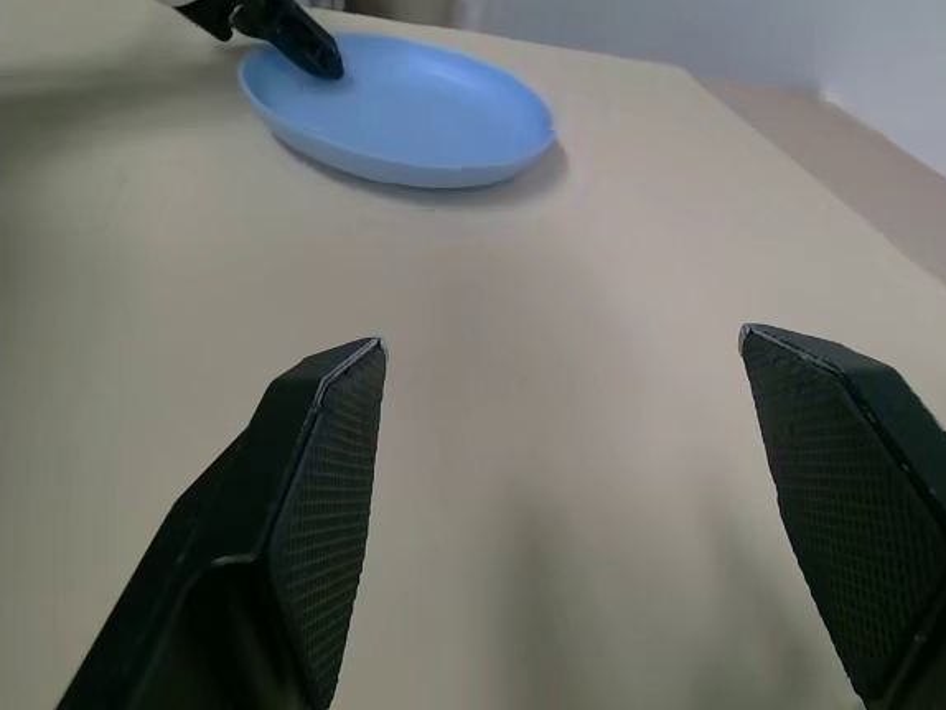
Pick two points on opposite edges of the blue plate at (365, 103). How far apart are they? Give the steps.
Actual span ≈ 17.9 cm
Opposite edges: (240, 74), (546, 147)
Span in pixels = √((546 − 240)² + (147 − 74)²) = 315 px
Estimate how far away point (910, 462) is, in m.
0.06
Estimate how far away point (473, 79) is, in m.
0.45
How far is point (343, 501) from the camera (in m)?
0.08
